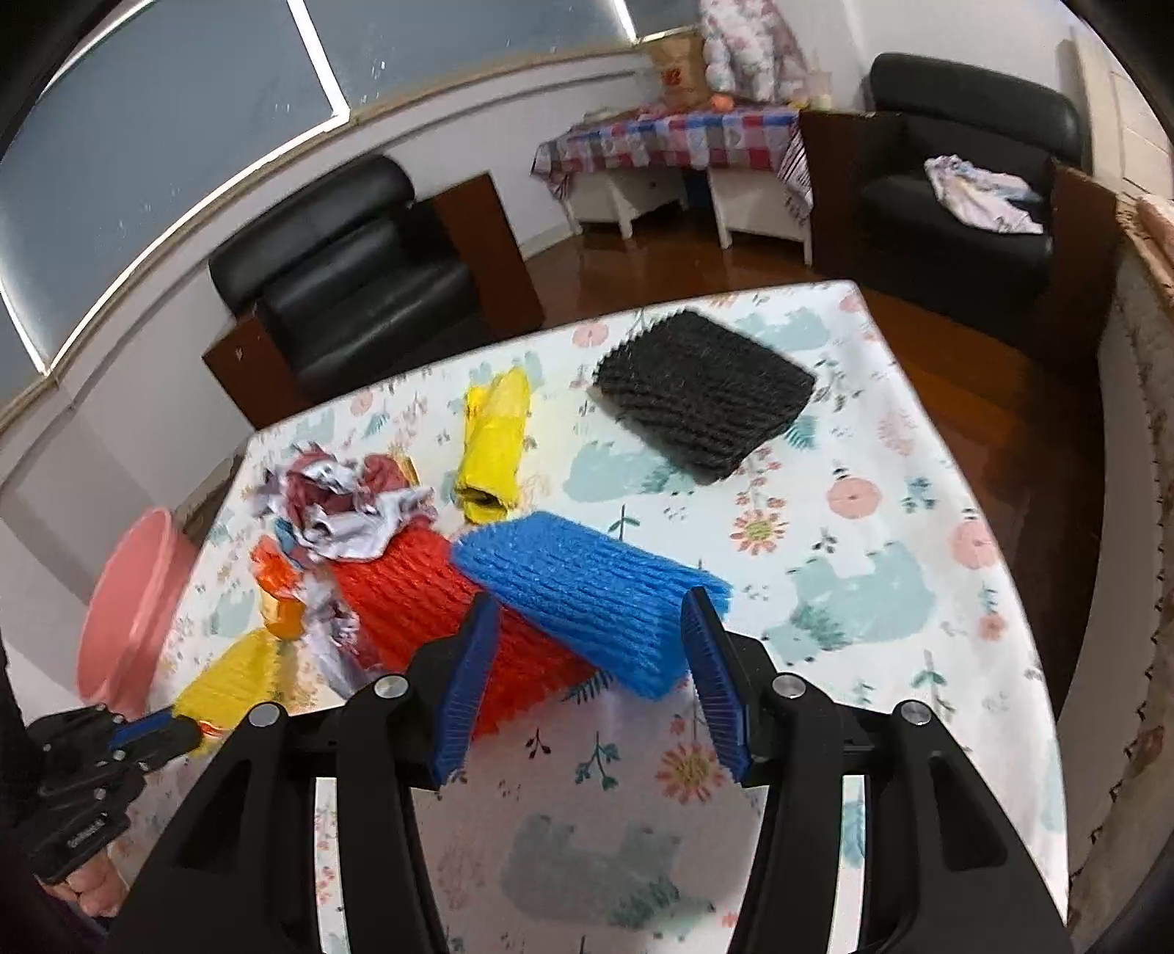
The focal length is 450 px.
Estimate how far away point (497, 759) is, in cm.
13.5
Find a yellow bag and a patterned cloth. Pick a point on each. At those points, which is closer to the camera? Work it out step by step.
Yellow bag: at (495, 412), depth ≈ 22.5 cm
Patterned cloth: at (743, 137), depth ≈ 103.4 cm
Compare the depths: 22.5 < 103.4
Answer: yellow bag
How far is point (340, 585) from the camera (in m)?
0.145
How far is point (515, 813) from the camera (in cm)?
12.0
